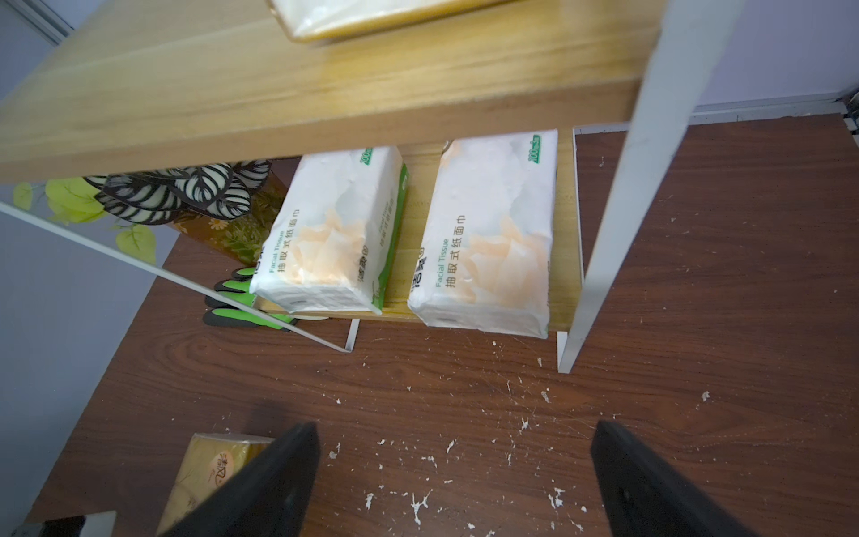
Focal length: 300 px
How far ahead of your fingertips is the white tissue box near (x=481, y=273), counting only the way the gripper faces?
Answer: 4.1 inches
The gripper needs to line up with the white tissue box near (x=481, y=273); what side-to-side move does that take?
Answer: 0.7 inches to the right
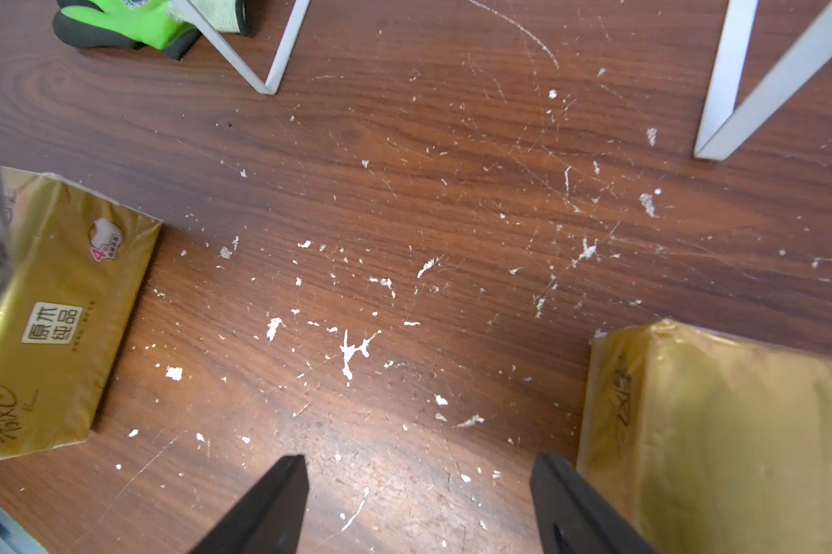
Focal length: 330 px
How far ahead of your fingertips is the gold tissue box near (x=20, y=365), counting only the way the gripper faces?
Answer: 3.6 inches
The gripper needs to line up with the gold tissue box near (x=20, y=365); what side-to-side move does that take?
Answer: 9.4 inches to the left
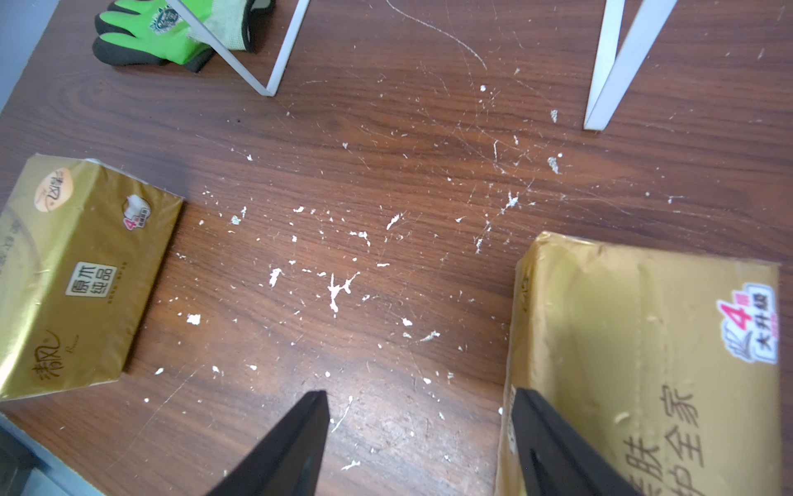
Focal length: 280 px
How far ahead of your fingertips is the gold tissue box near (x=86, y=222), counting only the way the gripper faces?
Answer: 5.1 inches
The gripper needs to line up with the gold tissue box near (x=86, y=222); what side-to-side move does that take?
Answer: 9.8 inches to the left
